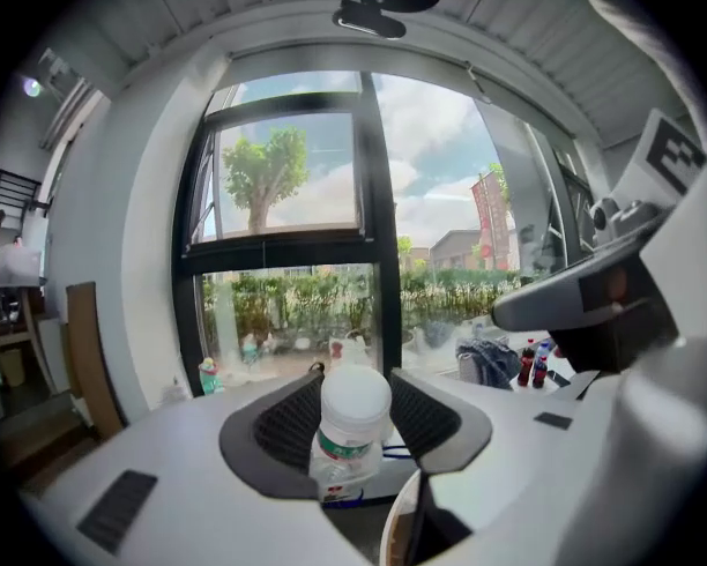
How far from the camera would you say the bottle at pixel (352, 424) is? I'd estimate 7.5 cm.
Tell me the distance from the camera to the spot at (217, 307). Close to 75.2 cm.
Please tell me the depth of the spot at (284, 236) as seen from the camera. 62.2 cm.
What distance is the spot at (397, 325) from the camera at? 64.9 cm or so.
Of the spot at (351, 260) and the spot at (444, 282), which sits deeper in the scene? The spot at (444, 282) is deeper.
